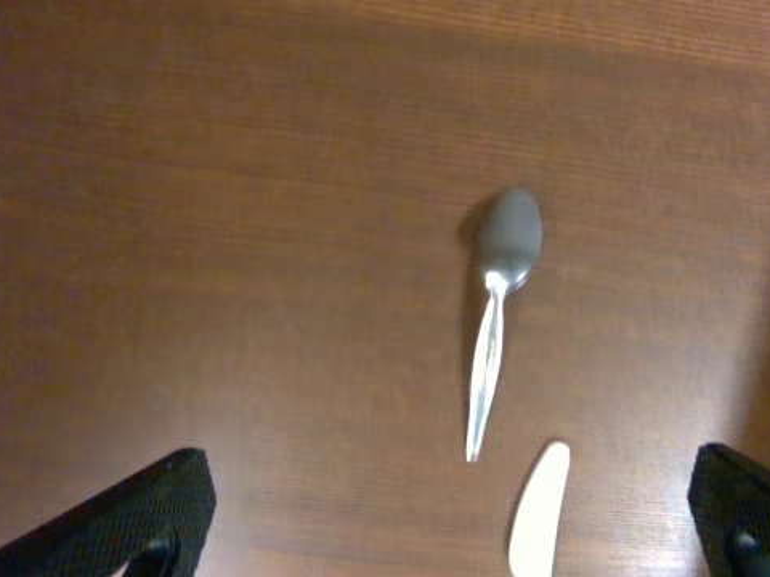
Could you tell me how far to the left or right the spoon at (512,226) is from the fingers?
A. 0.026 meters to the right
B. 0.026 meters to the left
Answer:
A
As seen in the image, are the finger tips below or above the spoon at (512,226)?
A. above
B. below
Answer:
B
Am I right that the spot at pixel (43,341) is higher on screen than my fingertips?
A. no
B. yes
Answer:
B
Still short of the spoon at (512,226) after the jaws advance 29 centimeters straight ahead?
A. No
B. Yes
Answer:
A
